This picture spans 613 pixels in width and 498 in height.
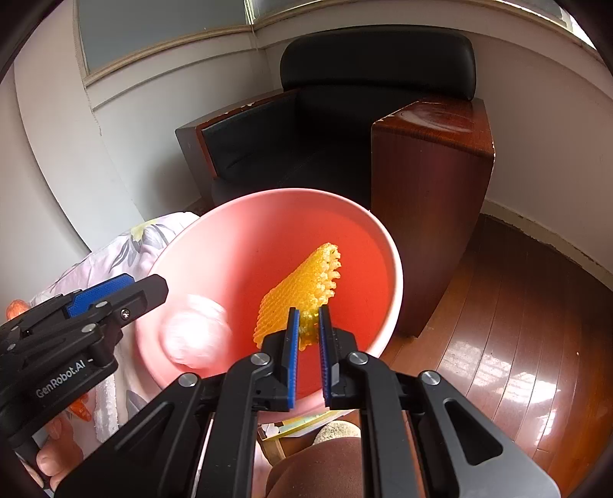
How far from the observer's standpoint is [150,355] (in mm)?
133

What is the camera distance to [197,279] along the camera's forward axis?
0.791ft

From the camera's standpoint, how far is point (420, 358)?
0.541 m

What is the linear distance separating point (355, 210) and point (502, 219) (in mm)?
1087

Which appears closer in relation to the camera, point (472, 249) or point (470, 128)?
point (470, 128)

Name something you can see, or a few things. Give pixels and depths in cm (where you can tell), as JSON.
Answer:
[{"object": "yellow foam net", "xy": [303, 290]}, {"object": "pink basin", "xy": [394, 276], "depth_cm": 14.7}]

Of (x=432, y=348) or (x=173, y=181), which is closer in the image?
(x=432, y=348)

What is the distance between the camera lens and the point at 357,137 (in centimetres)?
74.1

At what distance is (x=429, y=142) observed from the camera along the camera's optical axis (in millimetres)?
251

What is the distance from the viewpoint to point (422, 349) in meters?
0.556

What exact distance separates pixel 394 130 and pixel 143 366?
0.393 m

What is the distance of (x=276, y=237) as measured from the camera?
278 mm

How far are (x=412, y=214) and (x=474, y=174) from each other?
126 mm

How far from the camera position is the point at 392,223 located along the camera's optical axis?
0.380 metres

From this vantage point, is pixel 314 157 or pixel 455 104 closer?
pixel 455 104

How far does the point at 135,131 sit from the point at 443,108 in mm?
1185

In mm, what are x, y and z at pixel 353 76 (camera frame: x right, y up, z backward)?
(165, 637, -670)

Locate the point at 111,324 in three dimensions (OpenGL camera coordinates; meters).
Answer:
(-0.089, -0.032, -0.076)
